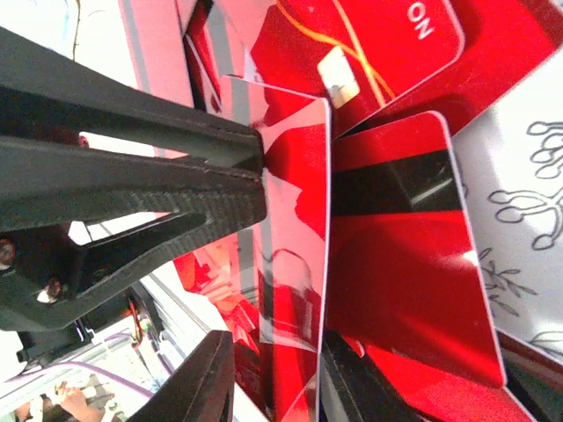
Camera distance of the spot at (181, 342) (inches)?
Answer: Close to 15.2 inches.
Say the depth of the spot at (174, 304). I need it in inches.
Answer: It's roughly 13.3 inches from the lens.
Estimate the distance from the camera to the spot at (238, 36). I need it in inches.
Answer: Depth: 4.2 inches.
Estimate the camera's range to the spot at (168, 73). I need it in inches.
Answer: The depth is 5.7 inches.
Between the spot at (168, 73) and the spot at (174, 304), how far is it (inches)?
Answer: Estimated: 9.6 inches.
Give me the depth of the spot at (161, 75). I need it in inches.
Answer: Around 5.9 inches.
